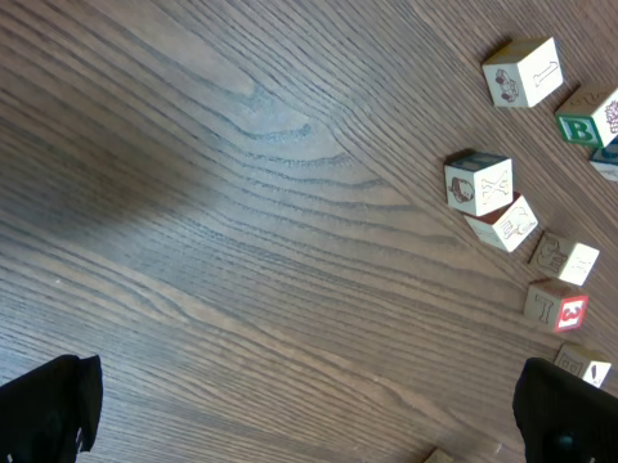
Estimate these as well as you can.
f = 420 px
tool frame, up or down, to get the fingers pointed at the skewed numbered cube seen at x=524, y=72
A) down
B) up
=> B)
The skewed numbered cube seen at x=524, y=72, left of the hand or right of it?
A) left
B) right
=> B)
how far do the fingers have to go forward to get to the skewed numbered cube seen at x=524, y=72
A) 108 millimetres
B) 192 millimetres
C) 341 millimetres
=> B)
